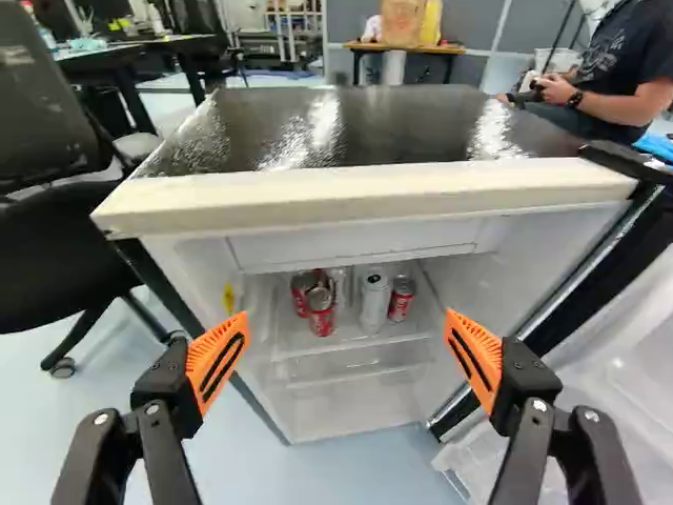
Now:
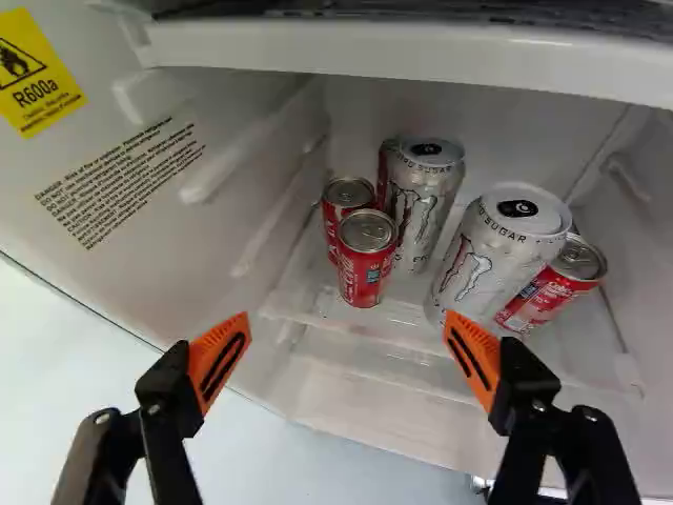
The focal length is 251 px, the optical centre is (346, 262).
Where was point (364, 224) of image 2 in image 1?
[317, 296]
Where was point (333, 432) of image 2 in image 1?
[327, 435]
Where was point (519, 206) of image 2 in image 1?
[374, 277]
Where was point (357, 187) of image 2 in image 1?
[306, 277]
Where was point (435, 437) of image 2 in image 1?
[392, 406]
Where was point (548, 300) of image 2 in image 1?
[402, 305]
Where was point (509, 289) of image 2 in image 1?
[383, 305]
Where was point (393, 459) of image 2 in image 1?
[372, 434]
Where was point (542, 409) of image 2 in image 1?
on the gripper
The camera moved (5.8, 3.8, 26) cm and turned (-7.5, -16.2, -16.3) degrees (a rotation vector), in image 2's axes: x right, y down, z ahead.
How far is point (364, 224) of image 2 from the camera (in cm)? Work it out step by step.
In image 1: (317, 296)
Lens distortion: small
With the camera's turn undone = (317, 296) rotated by (7.5, 16.2, 16.3) degrees = (384, 264)
Shift in y = 264 − 224 = 40 px
Pixels from centre = 264 − 262 = 2 px
Depth = (focal length × move down − pixels from centre × move ahead) ÷ shift = (251 × 3.8 − 2 × 26) ÷ 40 = (953.8 − 52) ÷ 40 = 901.8 ÷ 40 = 22.5 cm
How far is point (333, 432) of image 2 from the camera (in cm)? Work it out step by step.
In image 1: (327, 435)
Lens distortion: small
With the camera's turn undone = (327, 435) rotated by (7.5, 16.2, 16.3) degrees = (356, 388)
Shift in y = 388 − 432 = -44 px
Pixels from centre = 388 − 262 = 126 px
Depth = (focal length × move down − pixels from centre × move ahead) ÷ shift = (251 × 3.8 − 126 × 26) ÷ (-44) = (953.8 − 3276) ÷ (-44) = -2322.2 ÷ (-44) = 52.8 cm
